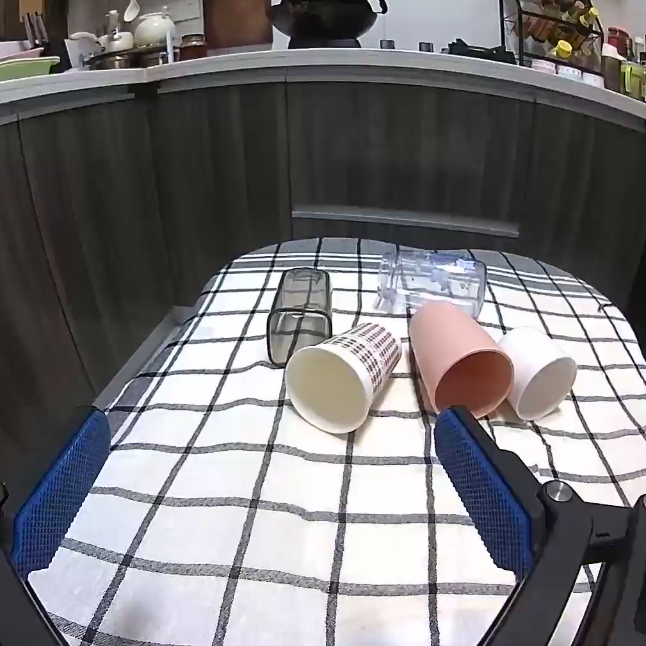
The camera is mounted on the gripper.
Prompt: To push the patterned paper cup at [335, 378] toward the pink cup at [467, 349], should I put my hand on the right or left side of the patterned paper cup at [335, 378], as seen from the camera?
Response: left

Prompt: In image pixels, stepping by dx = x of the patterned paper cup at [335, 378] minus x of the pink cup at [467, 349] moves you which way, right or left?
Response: left

